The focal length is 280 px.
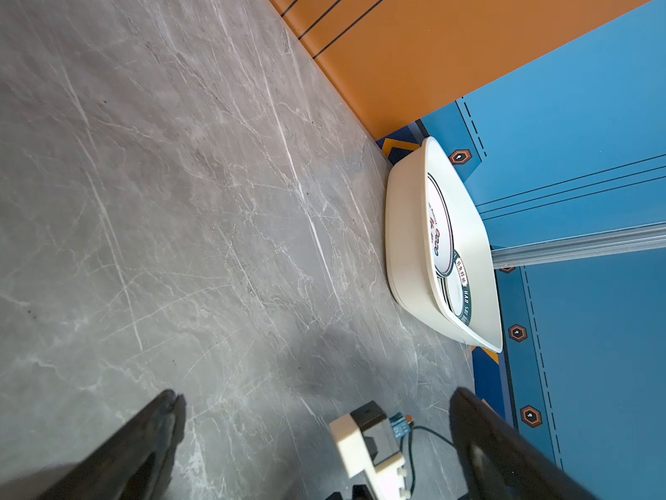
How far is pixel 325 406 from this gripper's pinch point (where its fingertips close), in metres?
0.252

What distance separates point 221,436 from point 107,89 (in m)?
0.263

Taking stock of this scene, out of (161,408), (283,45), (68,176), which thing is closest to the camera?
(161,408)

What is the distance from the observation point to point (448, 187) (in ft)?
2.194

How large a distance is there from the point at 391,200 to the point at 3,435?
495 millimetres

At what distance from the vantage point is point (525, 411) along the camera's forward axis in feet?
2.520

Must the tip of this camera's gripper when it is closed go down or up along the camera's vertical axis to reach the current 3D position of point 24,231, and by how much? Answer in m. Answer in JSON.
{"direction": "up", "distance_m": 0.059}

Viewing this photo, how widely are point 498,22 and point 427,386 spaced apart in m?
0.558

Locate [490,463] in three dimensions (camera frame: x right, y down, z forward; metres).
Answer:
(0.045, 0.057, 0.084)

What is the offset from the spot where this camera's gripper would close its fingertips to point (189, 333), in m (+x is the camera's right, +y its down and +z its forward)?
(-0.107, 0.012, 0.119)

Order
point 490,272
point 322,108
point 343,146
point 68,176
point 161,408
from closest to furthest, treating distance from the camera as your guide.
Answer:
1. point 161,408
2. point 68,176
3. point 322,108
4. point 343,146
5. point 490,272

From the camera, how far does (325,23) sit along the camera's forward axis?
41.7cm

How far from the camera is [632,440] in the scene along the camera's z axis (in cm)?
65.3

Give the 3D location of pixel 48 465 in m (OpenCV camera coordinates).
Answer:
(-0.155, 0.110, 0.144)

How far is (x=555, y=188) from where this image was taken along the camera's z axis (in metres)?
0.671

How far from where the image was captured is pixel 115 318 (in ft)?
0.585

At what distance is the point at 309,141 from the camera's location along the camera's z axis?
37.9 centimetres

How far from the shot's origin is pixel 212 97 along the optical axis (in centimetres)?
26.7

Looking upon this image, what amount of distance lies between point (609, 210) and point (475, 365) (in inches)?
19.59

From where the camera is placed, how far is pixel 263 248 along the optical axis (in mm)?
286

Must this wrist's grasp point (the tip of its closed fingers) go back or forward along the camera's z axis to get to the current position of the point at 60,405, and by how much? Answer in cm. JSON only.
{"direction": "forward", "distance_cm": 5.7}

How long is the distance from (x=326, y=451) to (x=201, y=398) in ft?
0.545

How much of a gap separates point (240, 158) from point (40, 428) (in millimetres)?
234

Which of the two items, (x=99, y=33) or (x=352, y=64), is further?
(x=352, y=64)

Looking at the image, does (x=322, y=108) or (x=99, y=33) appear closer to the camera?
(x=99, y=33)

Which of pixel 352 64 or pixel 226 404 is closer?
pixel 226 404

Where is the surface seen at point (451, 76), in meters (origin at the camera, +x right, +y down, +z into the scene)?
(0.194, -0.269, 0.472)
